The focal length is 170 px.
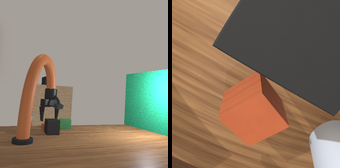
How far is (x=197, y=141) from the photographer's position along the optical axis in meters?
0.194

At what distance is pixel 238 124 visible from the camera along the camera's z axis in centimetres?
12.8

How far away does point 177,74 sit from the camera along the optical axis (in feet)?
0.491

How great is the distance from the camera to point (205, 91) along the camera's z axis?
6.27 inches

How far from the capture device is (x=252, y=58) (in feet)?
0.208

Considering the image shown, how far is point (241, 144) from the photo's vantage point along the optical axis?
0.196m

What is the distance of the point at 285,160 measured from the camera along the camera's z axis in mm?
217
